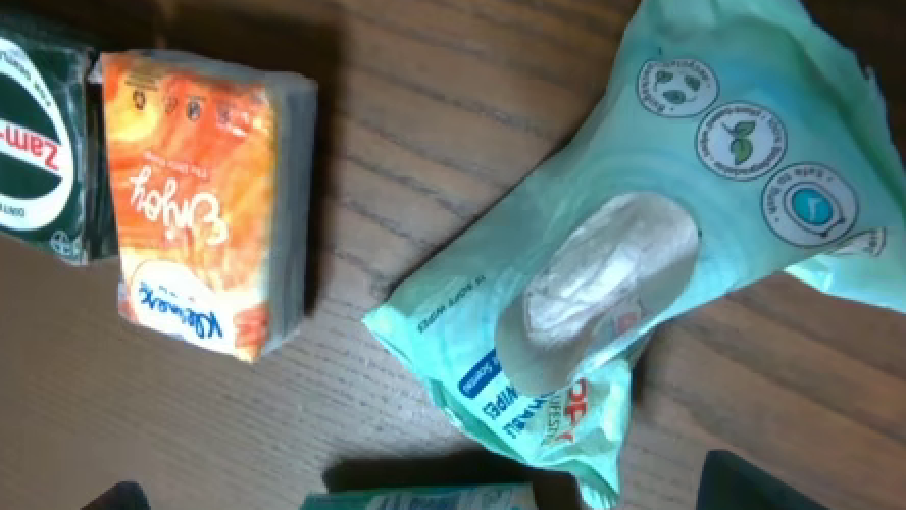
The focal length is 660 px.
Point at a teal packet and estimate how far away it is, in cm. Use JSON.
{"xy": [723, 182], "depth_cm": 11.2}
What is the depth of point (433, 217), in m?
0.176
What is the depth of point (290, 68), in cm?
17.6
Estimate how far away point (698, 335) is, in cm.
16.3
